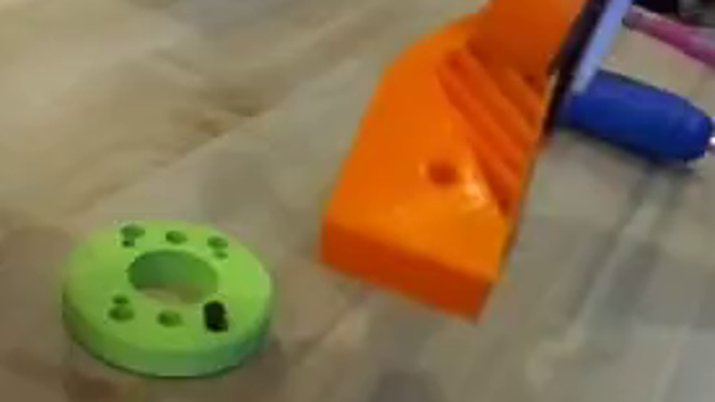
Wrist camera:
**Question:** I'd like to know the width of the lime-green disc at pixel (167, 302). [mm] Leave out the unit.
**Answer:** 85

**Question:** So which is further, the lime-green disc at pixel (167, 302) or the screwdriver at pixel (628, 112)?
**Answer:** screwdriver

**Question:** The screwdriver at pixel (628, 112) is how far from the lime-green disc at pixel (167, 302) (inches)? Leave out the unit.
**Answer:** 14.5

